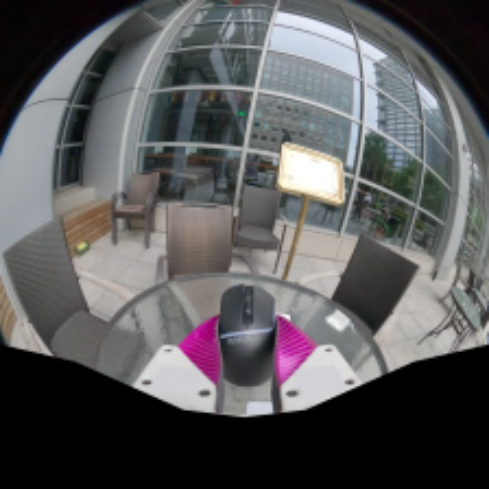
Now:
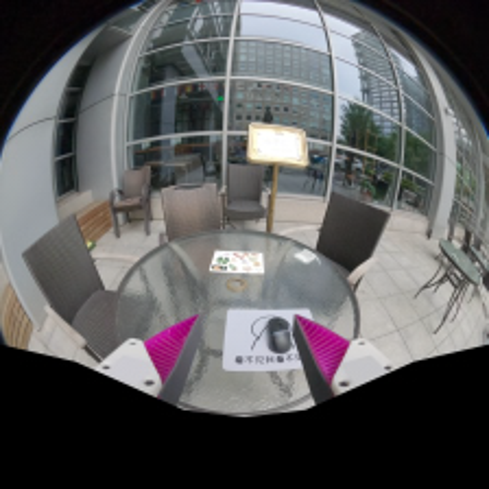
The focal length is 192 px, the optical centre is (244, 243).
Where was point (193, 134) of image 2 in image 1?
[209, 145]
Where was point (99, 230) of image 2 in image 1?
[96, 232]
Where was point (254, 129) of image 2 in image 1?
[288, 151]
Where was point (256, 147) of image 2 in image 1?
[287, 173]
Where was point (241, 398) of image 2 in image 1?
out of view
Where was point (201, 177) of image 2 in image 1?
[211, 194]
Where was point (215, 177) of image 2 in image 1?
[225, 196]
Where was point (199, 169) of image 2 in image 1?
[210, 184]
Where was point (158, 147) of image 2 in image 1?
[171, 154]
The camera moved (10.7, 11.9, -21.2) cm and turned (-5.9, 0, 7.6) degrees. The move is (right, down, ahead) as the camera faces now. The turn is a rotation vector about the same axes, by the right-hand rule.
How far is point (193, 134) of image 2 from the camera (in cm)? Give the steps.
Same point in image 1: (209, 145)
Lens distortion: too large to triangulate
Depth by eye ≈ 259.0 cm
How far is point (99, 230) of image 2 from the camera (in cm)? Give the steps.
Same point in image 1: (96, 232)
Lens distortion: too large to triangulate
Depth by eye ≈ 245.4 cm
